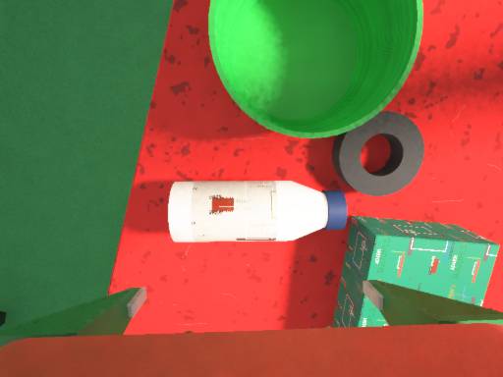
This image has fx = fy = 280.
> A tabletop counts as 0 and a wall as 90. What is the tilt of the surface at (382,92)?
about 88°
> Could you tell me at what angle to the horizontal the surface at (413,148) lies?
about 0°
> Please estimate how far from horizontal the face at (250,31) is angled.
about 0°
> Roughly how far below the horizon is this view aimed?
about 78°
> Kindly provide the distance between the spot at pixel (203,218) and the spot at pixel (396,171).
about 0.15 m
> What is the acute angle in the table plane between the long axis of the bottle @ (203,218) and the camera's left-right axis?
about 0°
